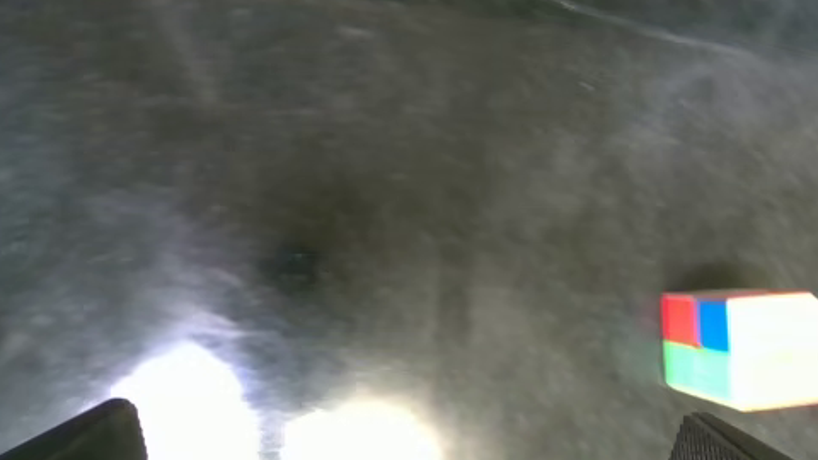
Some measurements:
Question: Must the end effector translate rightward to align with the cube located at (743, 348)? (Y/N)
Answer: Y

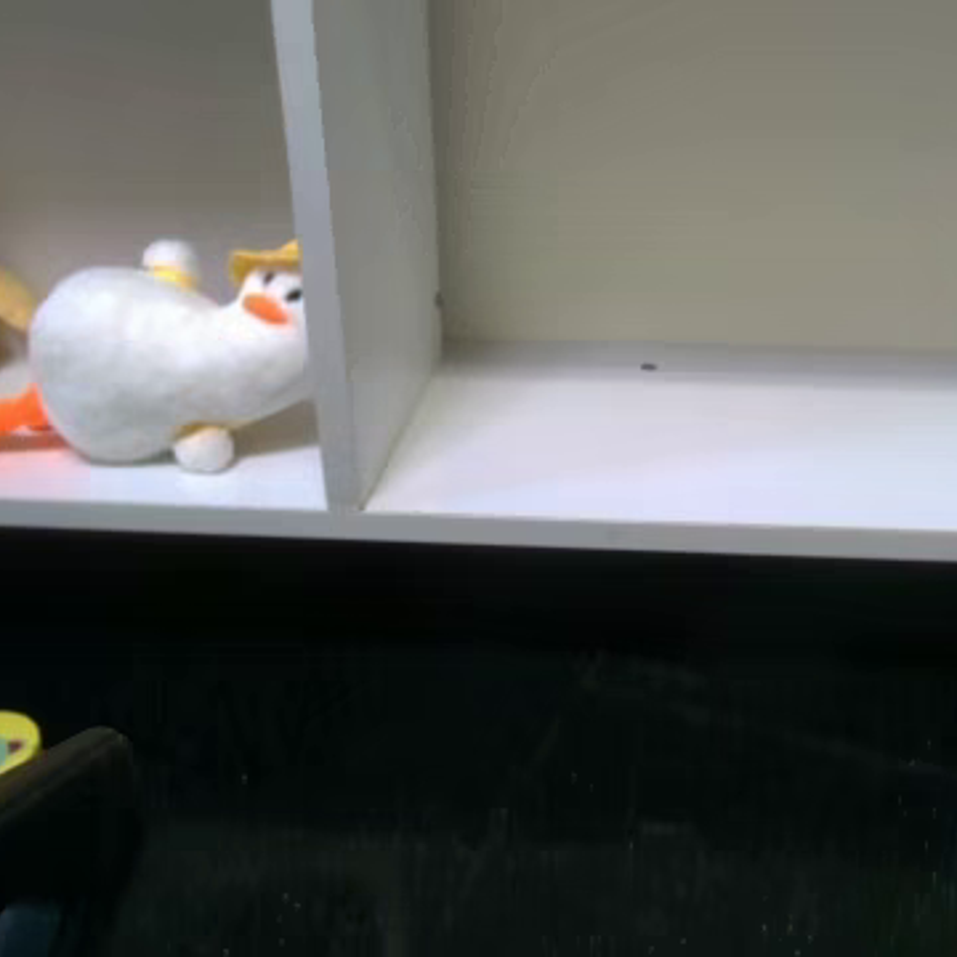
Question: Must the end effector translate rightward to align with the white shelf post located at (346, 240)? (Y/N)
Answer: N

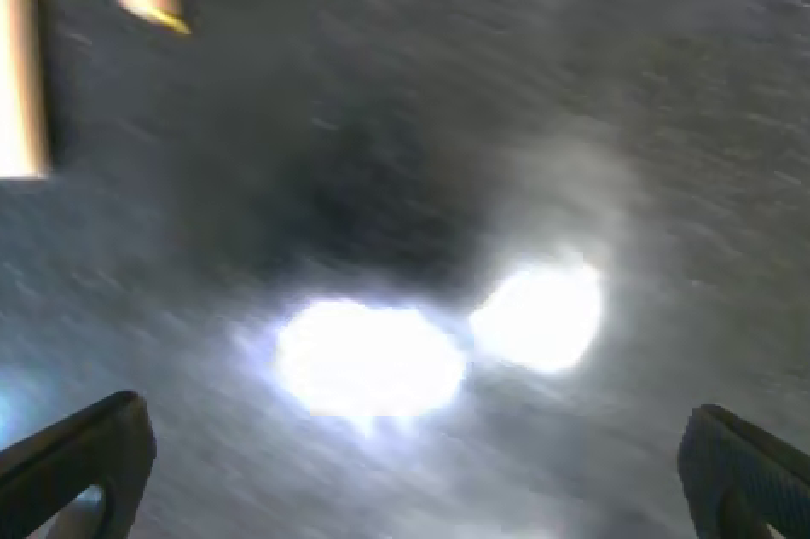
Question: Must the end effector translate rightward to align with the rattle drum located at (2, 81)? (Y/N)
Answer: N

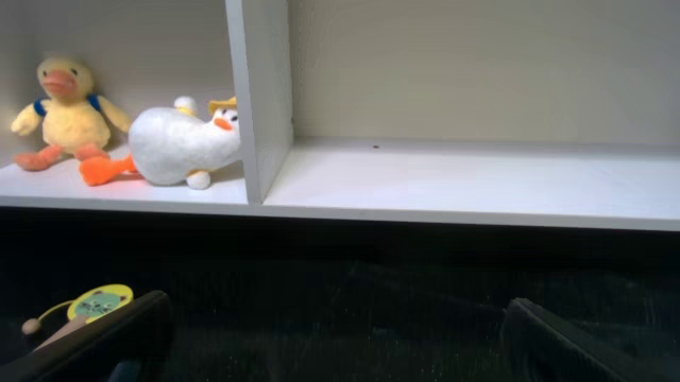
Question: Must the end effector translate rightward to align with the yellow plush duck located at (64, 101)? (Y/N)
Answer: N

